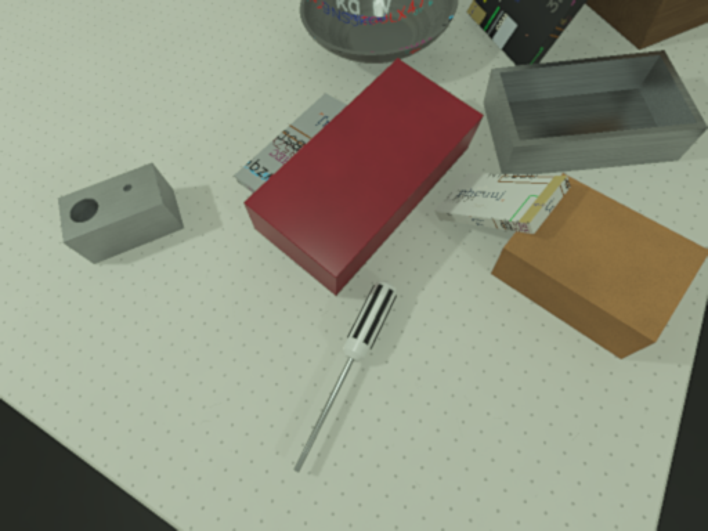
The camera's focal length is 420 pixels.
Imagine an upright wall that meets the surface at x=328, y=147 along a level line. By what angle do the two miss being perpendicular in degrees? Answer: 9 deg
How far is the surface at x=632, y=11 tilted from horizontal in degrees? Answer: 90 deg
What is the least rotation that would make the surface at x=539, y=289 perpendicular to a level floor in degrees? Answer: 0 deg
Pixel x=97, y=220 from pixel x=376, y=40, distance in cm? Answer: 26.9 cm
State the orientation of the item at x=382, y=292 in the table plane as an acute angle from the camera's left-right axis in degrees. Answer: 64 deg
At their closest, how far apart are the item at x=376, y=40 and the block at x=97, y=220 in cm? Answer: 15.6 cm
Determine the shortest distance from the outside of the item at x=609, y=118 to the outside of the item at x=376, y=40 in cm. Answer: 5.0 cm
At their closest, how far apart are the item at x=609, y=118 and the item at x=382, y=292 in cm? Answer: 11.7 cm
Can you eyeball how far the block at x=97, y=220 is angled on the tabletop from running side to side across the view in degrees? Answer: 23 deg
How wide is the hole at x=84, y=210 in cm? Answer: 2.0 cm
